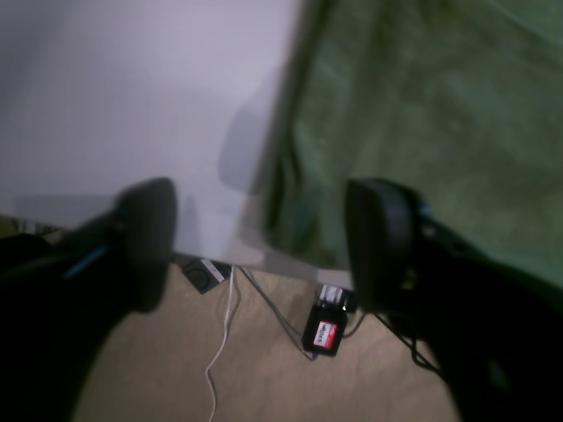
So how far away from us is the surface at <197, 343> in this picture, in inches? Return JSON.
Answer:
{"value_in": 38.1}
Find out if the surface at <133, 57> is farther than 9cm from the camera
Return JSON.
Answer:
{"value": true}
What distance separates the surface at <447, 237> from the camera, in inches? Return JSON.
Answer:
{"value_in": 2.9}
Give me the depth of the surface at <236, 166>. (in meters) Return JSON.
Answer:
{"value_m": 0.130}
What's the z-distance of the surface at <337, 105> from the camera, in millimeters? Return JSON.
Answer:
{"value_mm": 128}
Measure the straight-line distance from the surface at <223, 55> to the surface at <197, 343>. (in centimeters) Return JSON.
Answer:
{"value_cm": 99.7}
